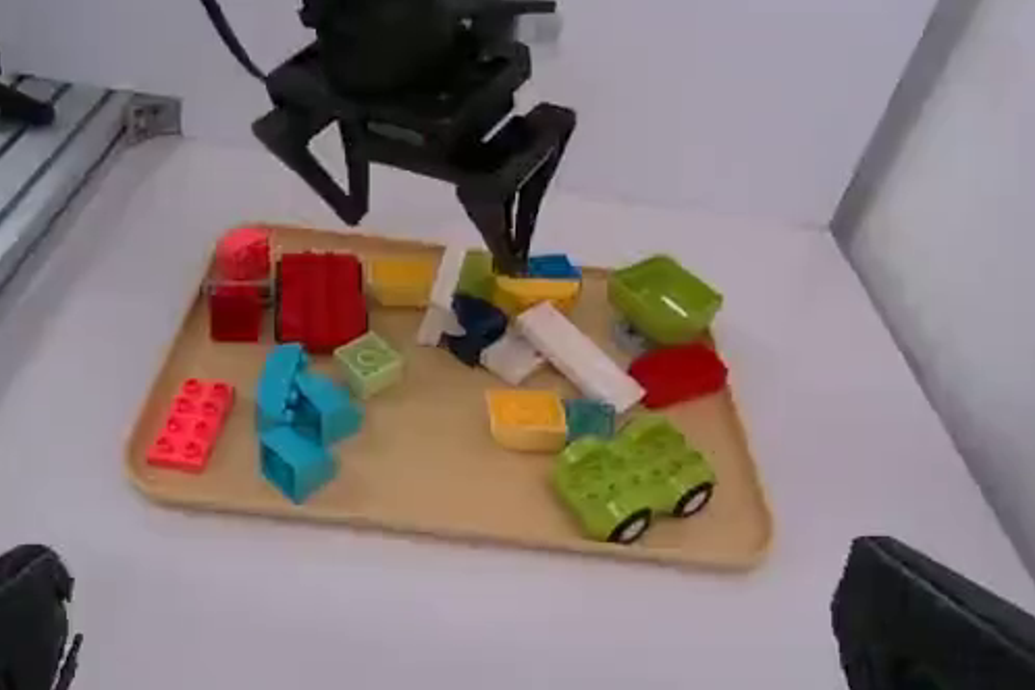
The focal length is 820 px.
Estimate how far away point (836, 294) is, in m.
0.710
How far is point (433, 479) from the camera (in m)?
0.485
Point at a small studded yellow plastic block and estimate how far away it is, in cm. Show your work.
Location: (524, 414)
Opposite edges: (491, 421), (564, 421)
Size in pixels = 564 - 491 = 73 px
True size ≈ 4.6 cm
Distance from the camera = focal length * true size / size in pixels = 820 * 4.6 / 73 = 51.7 cm
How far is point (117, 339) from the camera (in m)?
0.543
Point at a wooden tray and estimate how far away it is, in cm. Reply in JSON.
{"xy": [422, 470], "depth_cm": 49.0}
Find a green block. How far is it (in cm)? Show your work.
Location: (668, 304)
Opposite edges: (621, 270), (706, 331)
Size in pixels = sqrt((706 - 621)^2 + (331 - 270)^2) = 105 px
True size ≈ 7.5 cm
Distance from the camera = focal length * true size / size in pixels = 820 * 7.5 / 105 = 58.6 cm
